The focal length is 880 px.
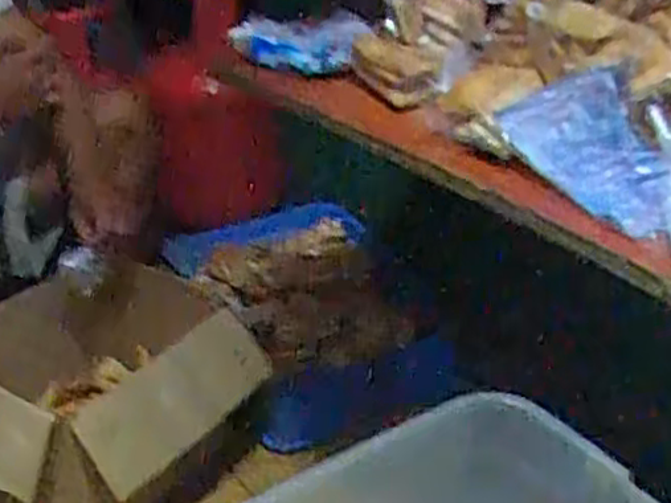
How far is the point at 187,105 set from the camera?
1104 millimetres

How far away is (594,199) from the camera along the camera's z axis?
1.970 feet

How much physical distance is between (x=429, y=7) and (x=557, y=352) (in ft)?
1.134

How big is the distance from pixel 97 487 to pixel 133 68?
1.822 feet

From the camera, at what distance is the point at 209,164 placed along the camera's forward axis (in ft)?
4.261

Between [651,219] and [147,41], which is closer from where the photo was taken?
[651,219]

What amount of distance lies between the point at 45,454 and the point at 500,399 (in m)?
0.651

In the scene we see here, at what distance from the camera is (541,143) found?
64.0cm

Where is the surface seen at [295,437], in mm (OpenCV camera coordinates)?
(-60, 278, 1310)

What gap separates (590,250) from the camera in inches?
22.50

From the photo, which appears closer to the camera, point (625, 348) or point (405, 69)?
point (625, 348)

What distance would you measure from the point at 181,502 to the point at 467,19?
0.818 m

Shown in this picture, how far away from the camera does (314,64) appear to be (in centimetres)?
84.5

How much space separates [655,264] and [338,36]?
39.0 centimetres

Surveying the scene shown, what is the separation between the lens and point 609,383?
0.616 meters

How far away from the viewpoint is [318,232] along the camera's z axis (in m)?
1.801

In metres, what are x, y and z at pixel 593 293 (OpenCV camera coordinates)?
(0.170, 0.028, 0.584)

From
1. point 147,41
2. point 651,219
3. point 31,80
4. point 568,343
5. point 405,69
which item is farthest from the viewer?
point 31,80

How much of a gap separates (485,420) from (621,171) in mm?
238

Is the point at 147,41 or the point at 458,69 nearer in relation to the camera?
the point at 458,69

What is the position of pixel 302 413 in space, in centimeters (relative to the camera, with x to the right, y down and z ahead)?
(-4.9, 23.8, 128.5)

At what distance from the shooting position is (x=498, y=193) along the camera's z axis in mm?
628

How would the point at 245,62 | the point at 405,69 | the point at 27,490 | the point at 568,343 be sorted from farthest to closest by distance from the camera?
the point at 27,490 → the point at 245,62 → the point at 405,69 → the point at 568,343
